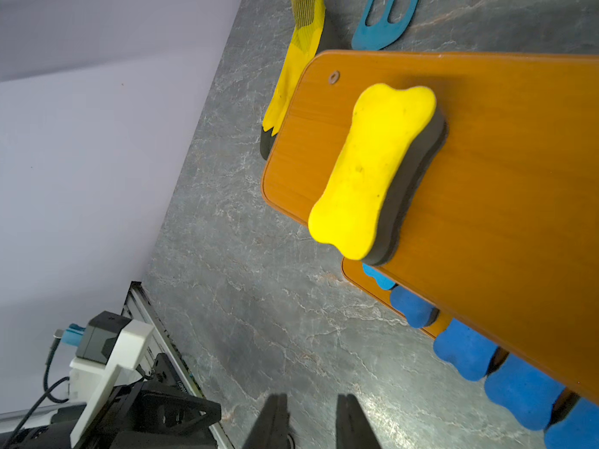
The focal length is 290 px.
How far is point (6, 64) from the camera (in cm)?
41.6
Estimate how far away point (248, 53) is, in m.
0.51
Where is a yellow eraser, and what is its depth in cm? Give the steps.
Pixel: (396, 134)
Edges: (340, 153), (417, 185)
Apparent size = sqrt((417 - 340)**2 + (185 - 153)**2) = 83 px
Real size ~ 3.7 cm
Distance from the camera = focal length * real size / apparent size = 290 * 3.7 / 83 = 12.9 cm
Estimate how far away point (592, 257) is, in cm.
9.1
